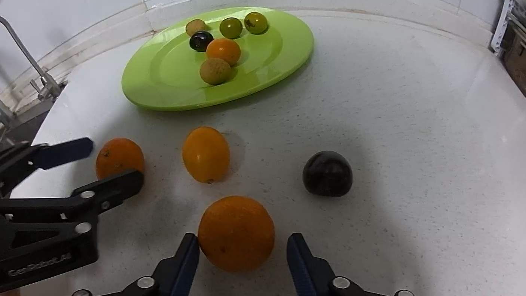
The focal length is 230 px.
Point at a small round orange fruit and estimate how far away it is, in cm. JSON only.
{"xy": [236, 229], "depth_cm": 10.2}
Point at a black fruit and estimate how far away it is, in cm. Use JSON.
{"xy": [327, 175], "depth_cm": 12.0}
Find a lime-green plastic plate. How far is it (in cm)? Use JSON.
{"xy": [161, 77], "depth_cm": 22.5}
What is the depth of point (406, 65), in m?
0.19
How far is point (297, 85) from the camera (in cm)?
19.1
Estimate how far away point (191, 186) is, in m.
0.16
